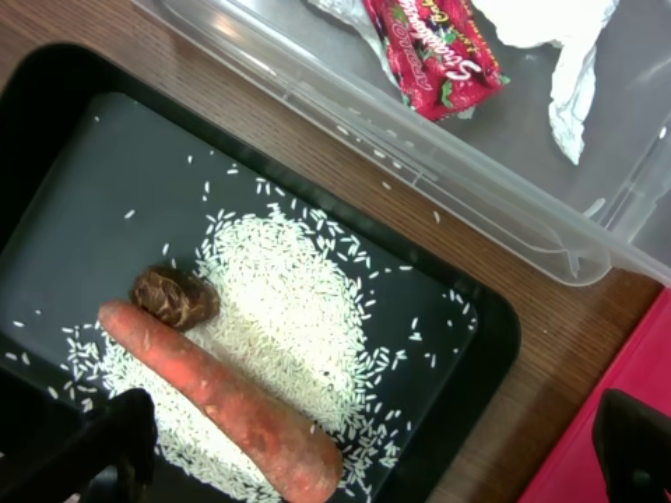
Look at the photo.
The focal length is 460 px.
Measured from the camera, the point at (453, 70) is 21.7 cm away.
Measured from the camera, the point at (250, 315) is 25.6 cm away.
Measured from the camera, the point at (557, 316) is 25.0 cm away.
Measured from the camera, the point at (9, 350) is 26.7 cm away.
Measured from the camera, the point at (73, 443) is 7.5 cm away.
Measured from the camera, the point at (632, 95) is 23.9 cm away.
